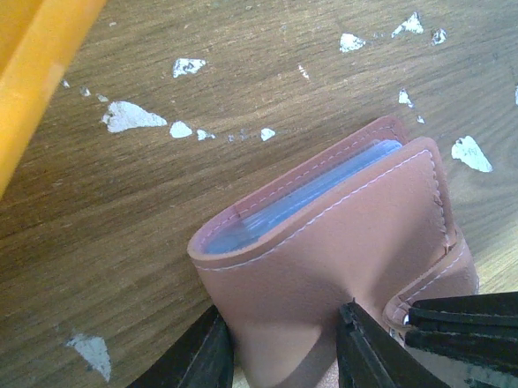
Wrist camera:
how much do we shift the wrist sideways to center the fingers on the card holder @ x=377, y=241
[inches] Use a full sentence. I need to move sideways to line up with the card holder @ x=377, y=241, and the move is 1.0 inches to the right.
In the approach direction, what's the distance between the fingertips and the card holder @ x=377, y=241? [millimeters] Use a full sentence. Moving straight along its axis, the tool tip reaches the level of the card holder @ x=377, y=241 after 7 millimeters.
